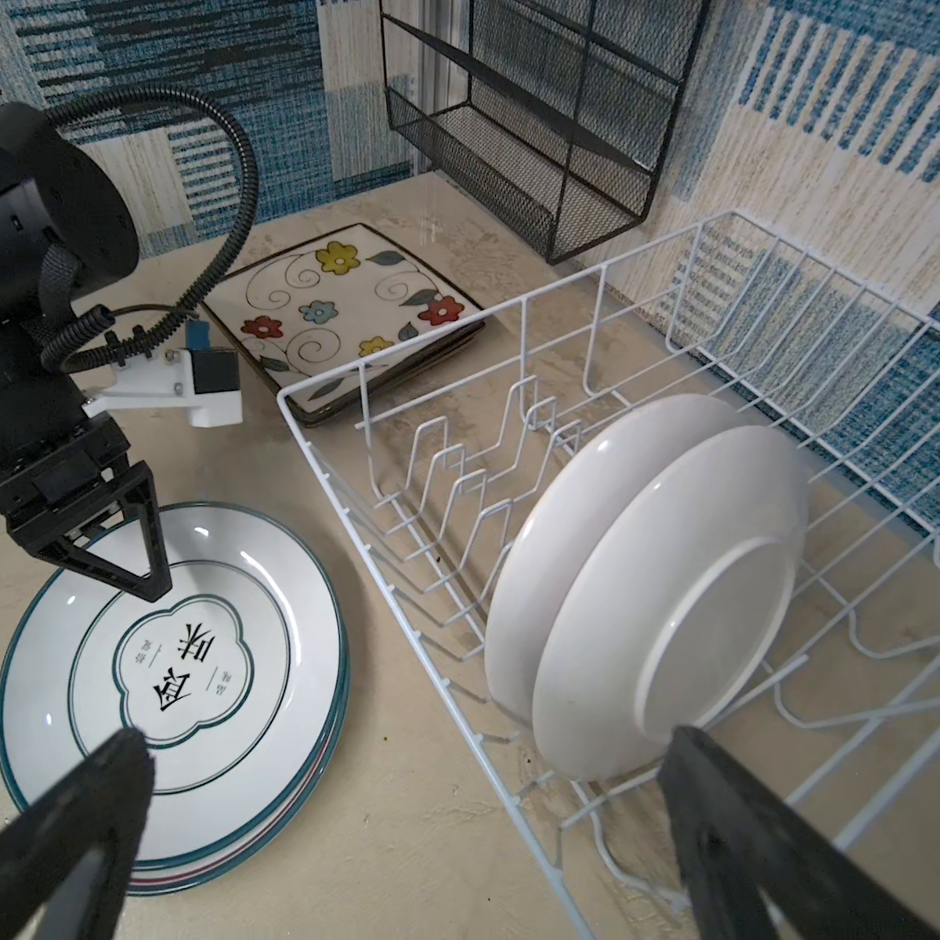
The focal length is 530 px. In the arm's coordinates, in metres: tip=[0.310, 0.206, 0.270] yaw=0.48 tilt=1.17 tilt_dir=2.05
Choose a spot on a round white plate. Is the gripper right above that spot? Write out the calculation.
Round white plate: at (675, 605)
Going straight down, the gripper lands at: (395, 886)
Gap right in the picture ≈ 0.118 m
Gap up in the picture ≈ 0.079 m
Picture right, in the arm's axes = (cos(yaw), sin(yaw)) = (cos(0.48), sin(0.48)) = (0.887, 0.462)
Picture up, in the arm's axes = (-sin(yaw), cos(yaw)) = (-0.462, 0.887)
Move = gap right × picture right + gap up × picture up = 0.118 × (0.887, 0.462) + 0.079 × (-0.462, 0.887) = (0.068, 0.125) m
Goal = tip + move = (0.310, 0.206) + (0.068, 0.125) = (0.378, 0.331) m
Length of the move = √(0.068² + 0.125²) = 0.142 m
Lined up (within 0.02 m)? 0.142 ≥ 0.02, so no
